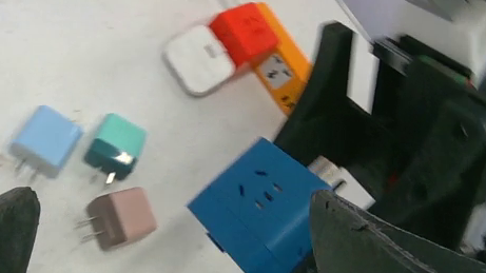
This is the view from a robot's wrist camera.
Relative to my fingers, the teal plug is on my left.
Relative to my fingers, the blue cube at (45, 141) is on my left.
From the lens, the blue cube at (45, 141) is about 0.359m away.
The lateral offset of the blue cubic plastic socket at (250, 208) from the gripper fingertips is 0.037m right.
